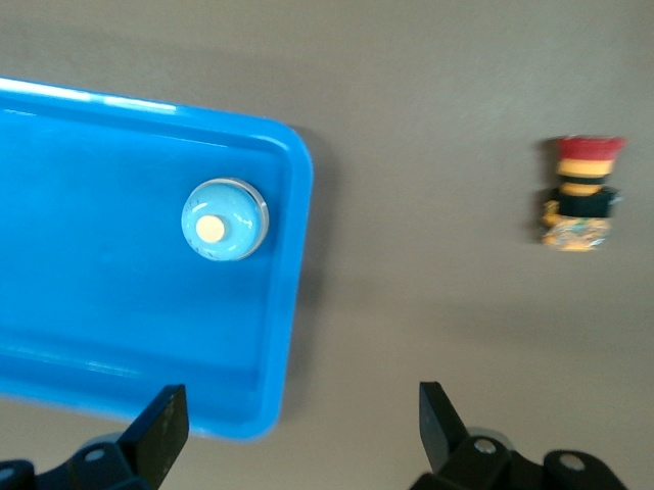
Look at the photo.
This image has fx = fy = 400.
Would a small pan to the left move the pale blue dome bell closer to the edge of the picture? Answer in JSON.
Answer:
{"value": "no"}
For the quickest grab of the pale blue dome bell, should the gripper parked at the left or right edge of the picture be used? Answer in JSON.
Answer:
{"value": "left"}
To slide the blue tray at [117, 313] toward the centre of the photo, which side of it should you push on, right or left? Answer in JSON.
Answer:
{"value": "left"}
